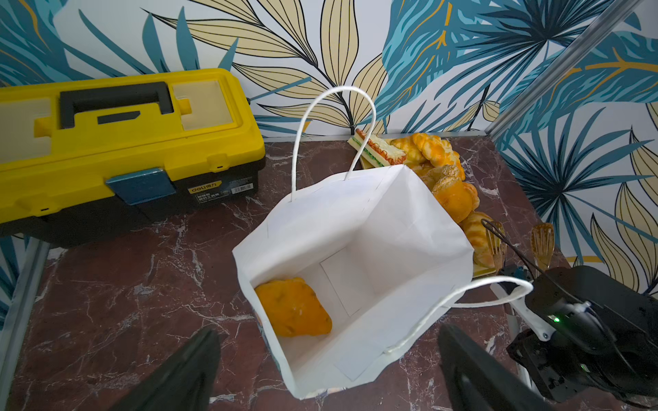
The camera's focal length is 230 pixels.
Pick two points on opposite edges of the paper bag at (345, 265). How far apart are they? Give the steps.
Physical size ≈ 21.0 cm
Edge pixels: (264, 336), (430, 192)
Apparent size = sqrt((430 - 264)^2 + (336 - 192)^2) = 220 px
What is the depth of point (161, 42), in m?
0.380
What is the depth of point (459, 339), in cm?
8.3
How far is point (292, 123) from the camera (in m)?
0.587
